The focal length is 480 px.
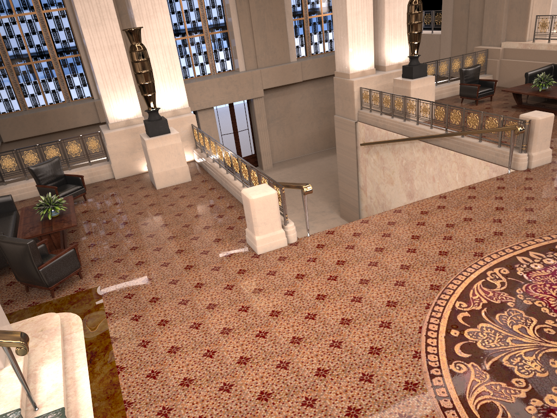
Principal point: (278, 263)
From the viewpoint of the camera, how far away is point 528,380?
398 cm

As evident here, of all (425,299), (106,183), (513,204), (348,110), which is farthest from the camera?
(348,110)

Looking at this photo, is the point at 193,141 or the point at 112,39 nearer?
the point at 112,39

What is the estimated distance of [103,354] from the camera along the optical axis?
4977mm

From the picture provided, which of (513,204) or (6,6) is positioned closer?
(513,204)

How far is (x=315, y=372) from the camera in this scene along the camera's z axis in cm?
436

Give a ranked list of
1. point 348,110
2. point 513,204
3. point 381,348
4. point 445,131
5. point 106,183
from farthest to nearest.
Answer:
point 348,110
point 106,183
point 445,131
point 513,204
point 381,348

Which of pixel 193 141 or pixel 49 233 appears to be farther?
pixel 193 141

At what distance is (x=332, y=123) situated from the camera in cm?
1986

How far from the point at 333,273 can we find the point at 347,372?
1724 millimetres

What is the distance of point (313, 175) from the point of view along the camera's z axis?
57.9 ft

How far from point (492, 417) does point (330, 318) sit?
1840 millimetres

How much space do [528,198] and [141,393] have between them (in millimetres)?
5895

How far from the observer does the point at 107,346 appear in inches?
200

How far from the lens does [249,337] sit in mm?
4917

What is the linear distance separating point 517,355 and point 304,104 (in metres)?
16.5

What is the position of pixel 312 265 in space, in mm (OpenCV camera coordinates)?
(428, 16, 6036)

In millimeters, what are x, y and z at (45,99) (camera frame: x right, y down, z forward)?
(-7619, -5393, 15701)

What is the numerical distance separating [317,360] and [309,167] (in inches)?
579

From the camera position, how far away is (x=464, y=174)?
29.5 ft

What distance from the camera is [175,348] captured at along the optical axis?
491cm

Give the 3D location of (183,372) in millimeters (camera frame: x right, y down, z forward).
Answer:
(-914, 1033, 4586)

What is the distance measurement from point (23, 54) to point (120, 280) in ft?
40.8
